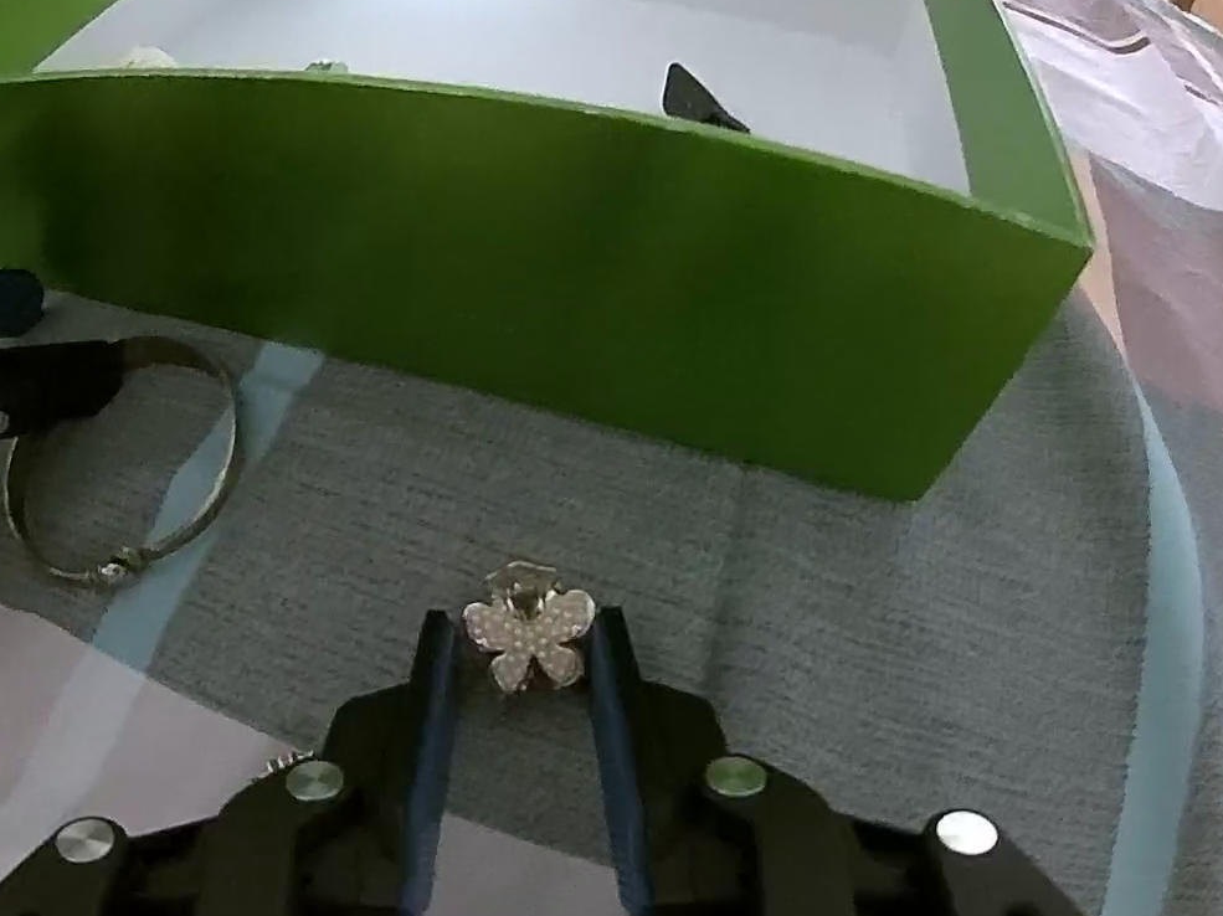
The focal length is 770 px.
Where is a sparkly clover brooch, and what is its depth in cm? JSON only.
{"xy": [525, 643], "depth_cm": 12.1}
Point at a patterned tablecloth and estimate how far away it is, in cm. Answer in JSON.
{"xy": [1157, 627], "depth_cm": 12.0}
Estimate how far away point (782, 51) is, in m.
0.236
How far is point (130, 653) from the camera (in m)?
0.128
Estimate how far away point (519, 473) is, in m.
0.149
